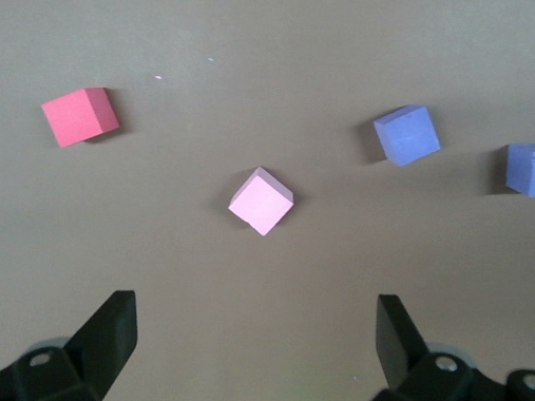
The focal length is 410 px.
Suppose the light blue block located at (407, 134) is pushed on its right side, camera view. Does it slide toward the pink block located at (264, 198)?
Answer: yes
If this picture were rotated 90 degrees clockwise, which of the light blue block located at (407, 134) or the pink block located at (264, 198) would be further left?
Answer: the pink block
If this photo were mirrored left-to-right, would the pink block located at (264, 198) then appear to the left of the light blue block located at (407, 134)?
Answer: no
